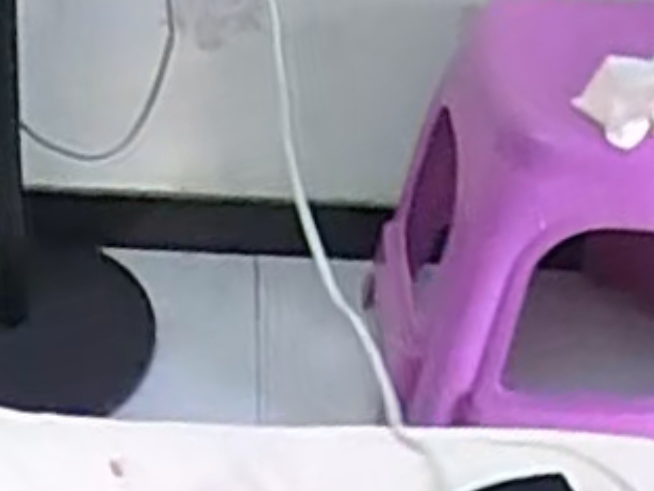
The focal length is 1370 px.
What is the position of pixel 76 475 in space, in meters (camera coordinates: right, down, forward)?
(-0.137, 0.125, 0.739)

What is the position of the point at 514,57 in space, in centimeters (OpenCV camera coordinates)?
(20.8, -20.9, 154.1)

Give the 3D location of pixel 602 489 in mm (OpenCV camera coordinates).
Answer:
(153, 136, 768)

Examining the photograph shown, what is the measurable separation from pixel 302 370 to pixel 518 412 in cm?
42.7

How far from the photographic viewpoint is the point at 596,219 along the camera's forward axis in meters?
1.365

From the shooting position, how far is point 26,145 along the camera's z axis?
1.726m

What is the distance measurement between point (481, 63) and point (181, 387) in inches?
22.94

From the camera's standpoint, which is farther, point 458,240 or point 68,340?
point 68,340

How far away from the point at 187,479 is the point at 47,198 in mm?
1121

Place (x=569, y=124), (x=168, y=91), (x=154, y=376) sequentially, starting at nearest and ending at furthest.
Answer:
1. (x=569, y=124)
2. (x=168, y=91)
3. (x=154, y=376)

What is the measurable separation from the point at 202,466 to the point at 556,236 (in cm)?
69.1

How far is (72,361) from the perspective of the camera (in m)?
1.869

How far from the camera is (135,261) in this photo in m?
1.870

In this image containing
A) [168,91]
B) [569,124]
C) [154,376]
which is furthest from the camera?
[154,376]

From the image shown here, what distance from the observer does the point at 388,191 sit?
1.923 m

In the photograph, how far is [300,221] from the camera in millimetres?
1878

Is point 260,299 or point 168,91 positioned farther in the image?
point 260,299

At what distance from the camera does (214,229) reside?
6.147 ft

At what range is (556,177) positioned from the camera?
4.344 ft

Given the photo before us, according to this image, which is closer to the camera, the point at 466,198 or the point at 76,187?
the point at 466,198

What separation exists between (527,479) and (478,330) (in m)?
0.684

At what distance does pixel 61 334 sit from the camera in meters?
1.849

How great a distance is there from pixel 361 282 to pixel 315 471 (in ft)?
3.845
